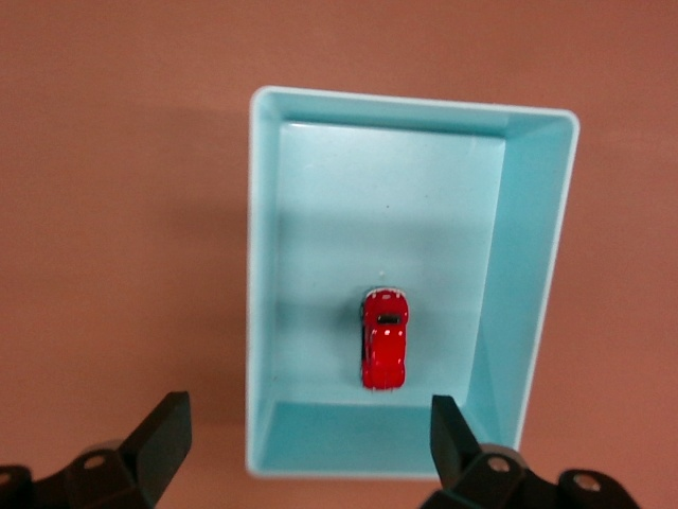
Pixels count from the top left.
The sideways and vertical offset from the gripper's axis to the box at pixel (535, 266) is 17.7cm to the right and 2.9cm up.
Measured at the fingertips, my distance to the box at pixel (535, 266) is 25.8cm.
